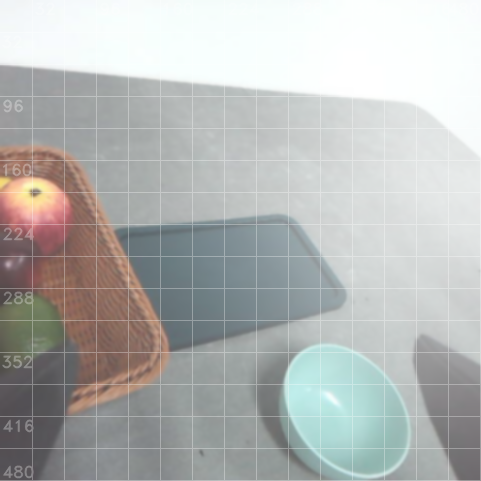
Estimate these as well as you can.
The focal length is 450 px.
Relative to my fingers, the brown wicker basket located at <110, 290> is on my left.
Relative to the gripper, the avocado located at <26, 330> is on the left.
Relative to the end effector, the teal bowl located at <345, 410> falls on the right.
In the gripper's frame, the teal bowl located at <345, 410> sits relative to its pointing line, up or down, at 24.1 centimetres down.
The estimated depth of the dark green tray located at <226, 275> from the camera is 53.5 centimetres.
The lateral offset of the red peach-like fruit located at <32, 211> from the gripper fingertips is 19.3 centimetres left.
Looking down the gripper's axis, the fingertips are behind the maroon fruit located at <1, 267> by 23.2 centimetres.
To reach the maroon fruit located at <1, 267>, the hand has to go left.
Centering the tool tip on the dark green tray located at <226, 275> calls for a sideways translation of 2.6 centimetres left.
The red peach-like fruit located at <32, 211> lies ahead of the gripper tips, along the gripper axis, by 28.5 centimetres.
